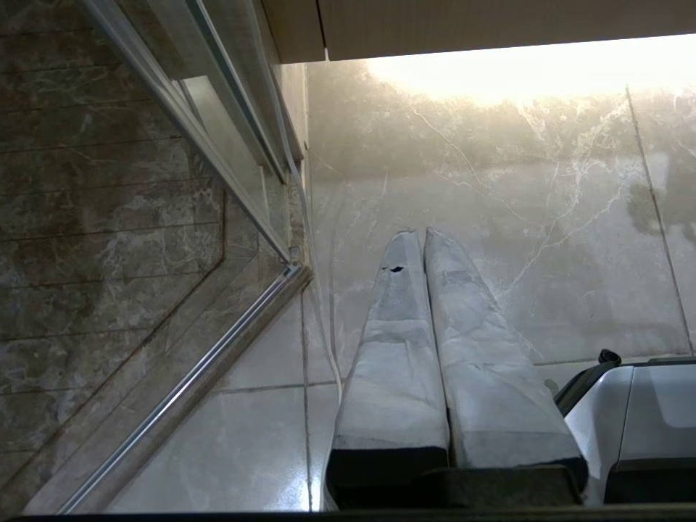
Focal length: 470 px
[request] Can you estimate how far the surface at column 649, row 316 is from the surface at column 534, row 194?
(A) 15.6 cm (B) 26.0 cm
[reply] B
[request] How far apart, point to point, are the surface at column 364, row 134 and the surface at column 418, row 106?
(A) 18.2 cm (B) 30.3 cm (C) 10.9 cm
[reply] C
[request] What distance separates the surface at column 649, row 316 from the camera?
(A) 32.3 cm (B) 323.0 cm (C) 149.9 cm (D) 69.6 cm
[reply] D
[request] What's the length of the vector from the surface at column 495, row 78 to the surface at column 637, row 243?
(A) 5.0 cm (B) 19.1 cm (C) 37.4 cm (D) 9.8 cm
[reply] C
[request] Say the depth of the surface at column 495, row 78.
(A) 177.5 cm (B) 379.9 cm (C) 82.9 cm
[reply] C
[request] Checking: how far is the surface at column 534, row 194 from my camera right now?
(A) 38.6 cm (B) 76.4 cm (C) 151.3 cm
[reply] B
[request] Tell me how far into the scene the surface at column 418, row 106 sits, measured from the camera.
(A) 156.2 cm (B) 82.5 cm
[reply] B
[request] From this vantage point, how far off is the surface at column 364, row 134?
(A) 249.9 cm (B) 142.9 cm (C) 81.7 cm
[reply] C
